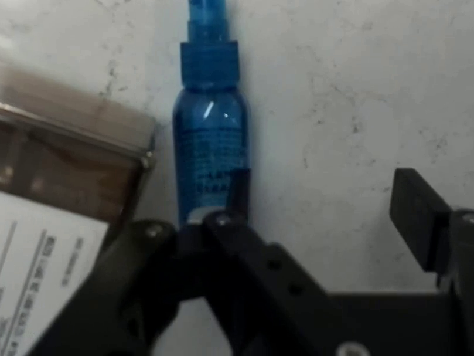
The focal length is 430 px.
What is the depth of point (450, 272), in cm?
10.5
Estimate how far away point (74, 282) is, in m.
0.12
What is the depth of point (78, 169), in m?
0.12
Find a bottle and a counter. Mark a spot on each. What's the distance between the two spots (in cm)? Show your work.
Bottle: pixel (211, 127), depth: about 16.5 cm
Counter: pixel (450, 81), depth: about 20.5 cm
Offset in the image plane: about 11.3 cm
Depth offset = 20.5 - 16.5 = 4.0 cm
Distance = sqrt(offset in the image plane^2 + depth offset^2) = sqrt(11.3^2 + 4.0^2) = 12.0 cm
